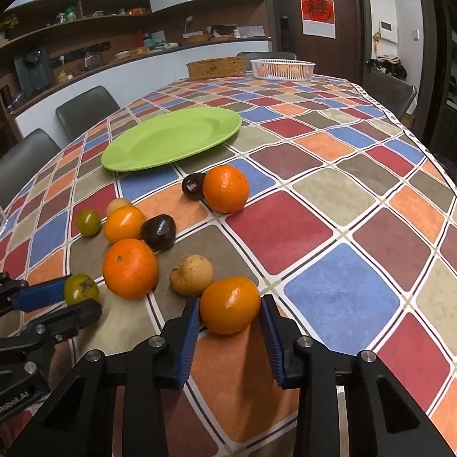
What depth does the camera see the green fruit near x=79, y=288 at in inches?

About 5 inches.

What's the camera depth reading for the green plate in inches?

About 12 inches.

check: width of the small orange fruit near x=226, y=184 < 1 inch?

Nope.

